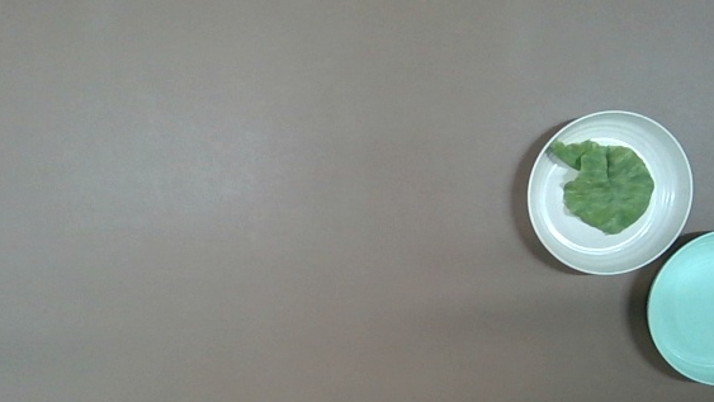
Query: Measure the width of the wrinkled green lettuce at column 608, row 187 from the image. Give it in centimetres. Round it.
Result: Roughly 11 cm
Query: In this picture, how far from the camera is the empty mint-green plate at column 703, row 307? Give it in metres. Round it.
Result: Roughly 0.62 m
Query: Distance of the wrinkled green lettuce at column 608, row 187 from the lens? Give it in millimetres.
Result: Roughly 600 mm
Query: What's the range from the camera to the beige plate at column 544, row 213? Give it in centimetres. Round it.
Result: Roughly 61 cm
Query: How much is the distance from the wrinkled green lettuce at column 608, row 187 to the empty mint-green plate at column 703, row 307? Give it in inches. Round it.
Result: Roughly 8 in
